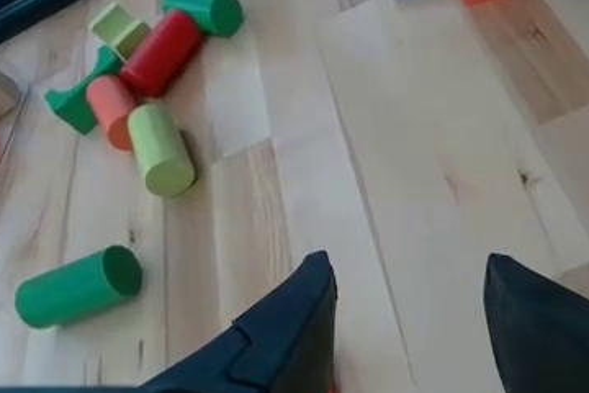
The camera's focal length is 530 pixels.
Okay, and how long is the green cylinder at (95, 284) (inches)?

About 2.7in.

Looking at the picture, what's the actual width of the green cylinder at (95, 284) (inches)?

About 1.2in.

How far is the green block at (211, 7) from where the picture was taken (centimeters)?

About 37.2cm.

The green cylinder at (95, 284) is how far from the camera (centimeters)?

About 27.9cm.

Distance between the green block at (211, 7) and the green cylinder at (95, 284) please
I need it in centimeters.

About 20.5cm.

